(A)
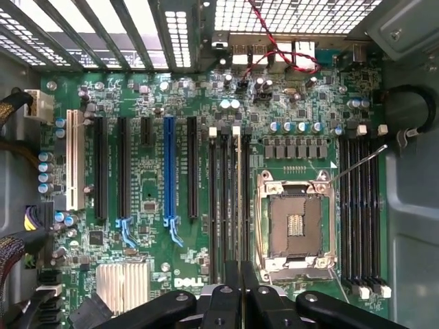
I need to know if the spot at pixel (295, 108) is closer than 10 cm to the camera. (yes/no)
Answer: no
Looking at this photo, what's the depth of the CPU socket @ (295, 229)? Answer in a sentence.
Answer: Relative to the camera, the CPU socket @ (295, 229) sits at a depth of 25.4 cm.
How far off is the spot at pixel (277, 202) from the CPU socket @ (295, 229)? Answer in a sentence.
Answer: The 3D distance between the CPU socket @ (295, 229) and the spot at pixel (277, 202) comes to 3.1 cm.
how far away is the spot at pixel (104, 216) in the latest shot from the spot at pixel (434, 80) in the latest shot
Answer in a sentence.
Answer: The 3D distance between the spot at pixel (434, 80) in the latest shot and the spot at pixel (104, 216) in the latest shot comes to 29.2 cm.
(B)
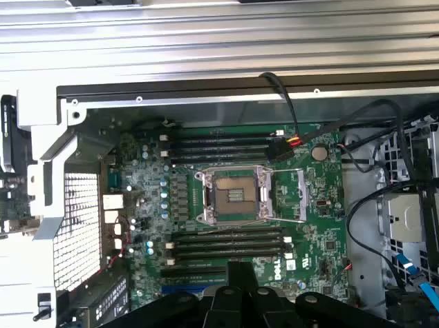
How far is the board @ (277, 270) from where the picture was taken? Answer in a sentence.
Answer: Seen from the camera, the board @ (277, 270) lies at a depth of 35.3 cm.
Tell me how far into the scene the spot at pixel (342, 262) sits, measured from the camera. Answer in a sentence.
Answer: In camera coordinates, the spot at pixel (342, 262) has a depth of 35.3 cm.
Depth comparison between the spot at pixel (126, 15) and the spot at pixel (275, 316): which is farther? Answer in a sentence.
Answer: Between the spot at pixel (126, 15) and the spot at pixel (275, 316), the object deeper in the scene is the spot at pixel (126, 15).
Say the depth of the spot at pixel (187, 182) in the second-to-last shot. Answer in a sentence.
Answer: The camera sees the spot at pixel (187, 182) in the second-to-last shot at a depth of 25.0 cm.
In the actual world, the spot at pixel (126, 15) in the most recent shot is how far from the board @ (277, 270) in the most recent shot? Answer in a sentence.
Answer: Going straight from the spot at pixel (126, 15) in the most recent shot to the board @ (277, 270) in the most recent shot covers 41.1 cm.
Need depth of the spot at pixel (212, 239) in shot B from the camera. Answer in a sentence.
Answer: The estimated depth of the spot at pixel (212, 239) in shot B from the camera is 35.3 cm.
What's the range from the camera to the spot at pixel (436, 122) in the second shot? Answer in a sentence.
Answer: The spot at pixel (436, 122) in the second shot has a depth from the camera of 28.5 cm.
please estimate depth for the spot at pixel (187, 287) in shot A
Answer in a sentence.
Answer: In camera coordinates, the spot at pixel (187, 287) in shot A has a depth of 24.7 cm.
